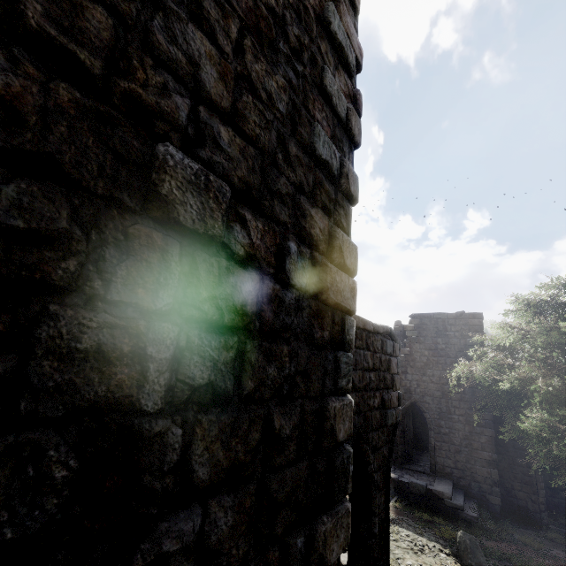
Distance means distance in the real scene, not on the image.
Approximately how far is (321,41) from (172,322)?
3320 millimetres

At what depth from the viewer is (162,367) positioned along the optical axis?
129cm

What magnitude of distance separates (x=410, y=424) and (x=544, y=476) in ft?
26.1

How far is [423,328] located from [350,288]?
18844 millimetres

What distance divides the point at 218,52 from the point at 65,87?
1051 mm

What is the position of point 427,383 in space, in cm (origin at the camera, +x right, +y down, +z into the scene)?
(933, 648, 1827)

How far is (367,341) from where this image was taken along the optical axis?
20.6 feet

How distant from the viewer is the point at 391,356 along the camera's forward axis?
754 centimetres

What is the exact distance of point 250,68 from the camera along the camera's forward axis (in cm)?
199

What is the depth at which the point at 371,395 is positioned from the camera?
6.22 metres

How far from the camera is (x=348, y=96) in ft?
11.5

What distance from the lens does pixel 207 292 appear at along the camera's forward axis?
1524 millimetres

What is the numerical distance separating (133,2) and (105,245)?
118 centimetres

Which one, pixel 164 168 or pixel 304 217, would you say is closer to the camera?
pixel 164 168

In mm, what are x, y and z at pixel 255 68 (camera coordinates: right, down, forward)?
(-200, -1536, 2027)

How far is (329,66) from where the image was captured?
3092 mm

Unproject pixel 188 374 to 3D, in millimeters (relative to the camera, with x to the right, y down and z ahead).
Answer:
(-463, 450, 1392)

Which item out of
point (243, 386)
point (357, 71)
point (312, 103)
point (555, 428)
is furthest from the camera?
point (555, 428)

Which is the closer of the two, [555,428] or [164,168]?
[164,168]

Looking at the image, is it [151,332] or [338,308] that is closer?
[151,332]

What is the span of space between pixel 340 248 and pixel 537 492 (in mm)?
21515

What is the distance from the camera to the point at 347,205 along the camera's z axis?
3.16 meters

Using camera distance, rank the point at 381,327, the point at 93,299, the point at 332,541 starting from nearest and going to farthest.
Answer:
the point at 93,299
the point at 332,541
the point at 381,327
